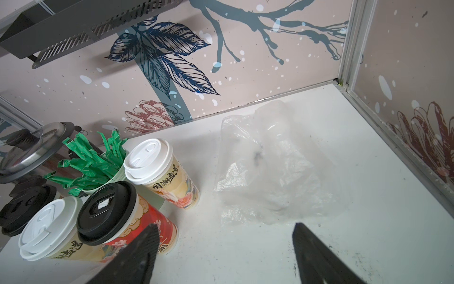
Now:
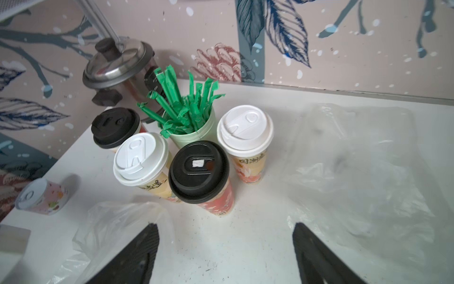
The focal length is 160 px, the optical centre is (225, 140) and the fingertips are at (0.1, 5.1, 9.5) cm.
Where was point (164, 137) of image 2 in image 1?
[74, 195]
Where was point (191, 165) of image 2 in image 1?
[97, 208]
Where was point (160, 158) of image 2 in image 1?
[71, 217]
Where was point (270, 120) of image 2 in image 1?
[166, 143]
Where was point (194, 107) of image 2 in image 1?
[97, 158]
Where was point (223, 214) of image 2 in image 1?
[164, 248]
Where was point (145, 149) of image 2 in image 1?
[53, 214]
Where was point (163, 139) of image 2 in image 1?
[76, 198]
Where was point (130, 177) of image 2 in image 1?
[37, 250]
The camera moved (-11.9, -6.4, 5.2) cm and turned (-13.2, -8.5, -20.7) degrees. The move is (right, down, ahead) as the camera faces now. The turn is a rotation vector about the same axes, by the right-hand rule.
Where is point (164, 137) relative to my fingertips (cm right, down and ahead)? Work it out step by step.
Match in image 1: (74, 195)
Lens distortion: small
With the camera's turn undone = (74, 195) rotated by (13.2, 8.5, 20.7) degrees = (113, 108)
Disparity in x = 113 − 164 = -51 px
Pixels from centre = 113 − 225 = -112 px
Depth = (focal length × move right − pixels from centre × move ahead) ÷ disparity = (160 × (-11.9) − (-112) × 5.2) ÷ (-51) = (-1904 − (-582.4)) ÷ (-51) = -1321.6 ÷ (-51) = 25.9 cm
Right of the camera = (x − centre x) × depth ÷ focal length = (164 − 225) × 25.9 ÷ 160 = -9.9 cm
Down from the camera = (y − centre y) × depth ÷ focal length = (137 − 140) × 25.9 ÷ 160 = -0.5 cm
From the fingertips = (right, down, depth) − fingertips = (-9.9, -0.5, 25.9) − (0.1, 5.1, 9.5) = (-10.0, -5.6, 16.4) cm
Between the fingers? no
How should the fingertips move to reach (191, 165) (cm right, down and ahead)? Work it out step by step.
Match in image 1: (97, 208)
Lens distortion: small
With the camera's turn undone = (97, 208) rotated by (13.2, 8.5, 20.7) degrees = (128, 126)
Disparity in x = 128 − 191 = -63 px
Pixels from centre = 128 − 225 = -97 px
Depth = (focal length × move right − pixels from centre × move ahead) ÷ disparity = (160 × (-11.9) − (-97) × 5.2) ÷ (-63) = (-1904 − (-504.4)) ÷ (-63) = -1399.6 ÷ (-63) = 22.2 cm
Right of the camera ≈ -4.7 cm
Down from the camera ≈ 3.3 cm
From the fingertips = (right, down, depth) − fingertips = (-4.7, 3.3, 22.2) − (0.1, 5.1, 9.5) = (-4.8, -1.8, 12.7) cm
Between the fingers? no
